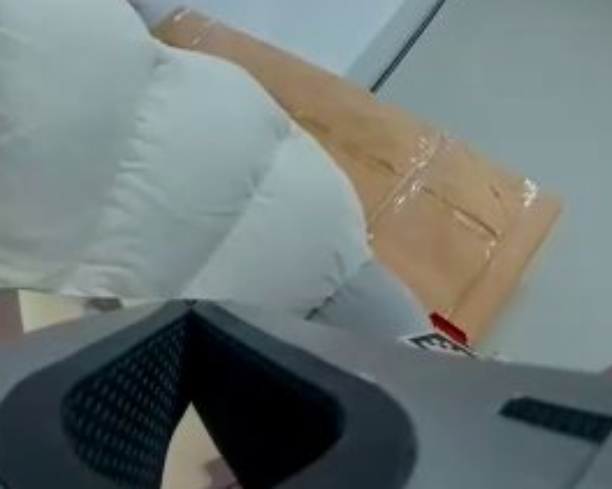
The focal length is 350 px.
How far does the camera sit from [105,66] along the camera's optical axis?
257 mm

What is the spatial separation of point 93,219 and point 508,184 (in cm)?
103.8

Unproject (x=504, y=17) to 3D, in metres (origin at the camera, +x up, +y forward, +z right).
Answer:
(0.888, 1.315, 0.934)

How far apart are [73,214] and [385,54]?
1.41 metres

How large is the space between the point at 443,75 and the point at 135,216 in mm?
1403

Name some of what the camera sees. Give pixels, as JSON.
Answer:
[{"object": "book", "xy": [195, 466]}]

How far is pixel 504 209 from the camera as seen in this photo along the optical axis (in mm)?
970

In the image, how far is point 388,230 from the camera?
3.384 feet

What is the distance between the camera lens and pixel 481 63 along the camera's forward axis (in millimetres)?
1304

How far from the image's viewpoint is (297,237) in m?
0.46

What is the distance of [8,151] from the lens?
191 millimetres

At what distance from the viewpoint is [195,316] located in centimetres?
10.2

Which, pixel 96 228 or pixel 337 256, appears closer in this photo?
pixel 96 228

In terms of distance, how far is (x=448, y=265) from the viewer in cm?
97.2

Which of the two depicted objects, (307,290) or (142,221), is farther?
(307,290)

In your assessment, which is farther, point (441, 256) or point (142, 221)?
point (441, 256)

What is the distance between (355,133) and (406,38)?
0.64m

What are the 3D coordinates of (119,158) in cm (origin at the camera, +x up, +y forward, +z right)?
(8.1, 31.3, -18.7)
